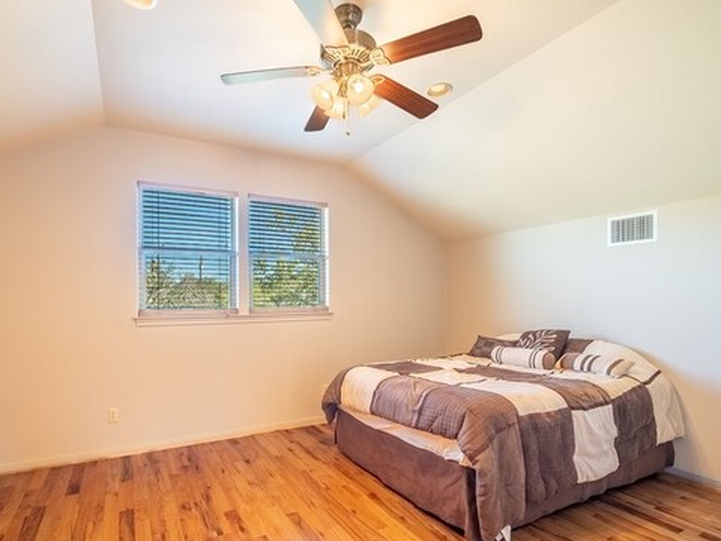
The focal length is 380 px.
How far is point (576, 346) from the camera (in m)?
3.260
